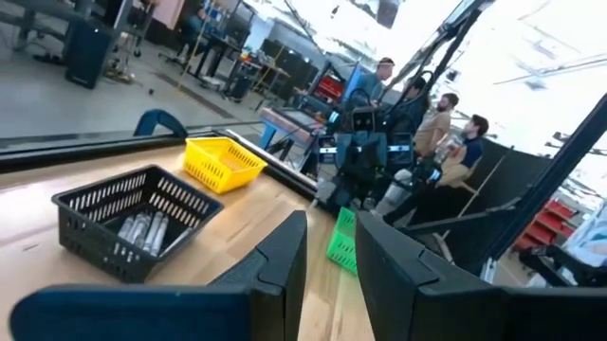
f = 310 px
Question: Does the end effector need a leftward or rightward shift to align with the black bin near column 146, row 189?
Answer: In the photo, the black bin near column 146, row 189 is found to the left of the gripper.

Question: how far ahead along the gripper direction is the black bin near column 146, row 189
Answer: To be level with the black bin near column 146, row 189, the gripper must still advance 27.2 cm.

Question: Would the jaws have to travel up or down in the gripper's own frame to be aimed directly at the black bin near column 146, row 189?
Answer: In gripper coordinates, pointing straight at the black bin near column 146, row 189 requires the gripper to move down.

